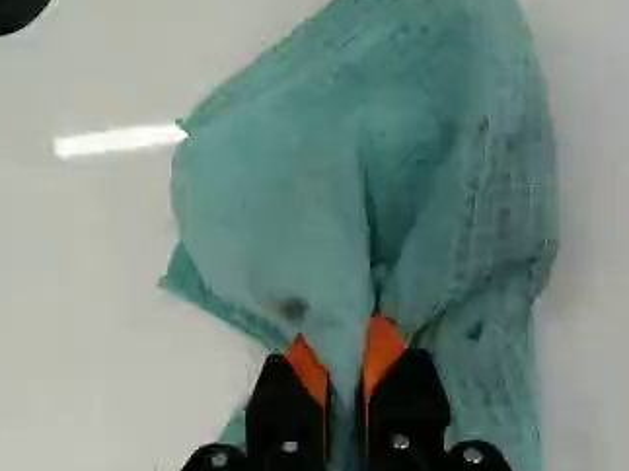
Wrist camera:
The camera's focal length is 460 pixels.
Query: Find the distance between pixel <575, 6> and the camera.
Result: 0.201 meters from the camera.
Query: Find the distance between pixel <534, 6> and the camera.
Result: 0.206 meters from the camera.
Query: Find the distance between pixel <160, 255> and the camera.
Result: 0.250 meters from the camera.
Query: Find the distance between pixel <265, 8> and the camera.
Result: 0.245 meters from the camera.
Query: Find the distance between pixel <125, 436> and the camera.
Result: 0.246 meters from the camera.
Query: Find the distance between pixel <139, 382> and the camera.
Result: 0.246 meters from the camera.
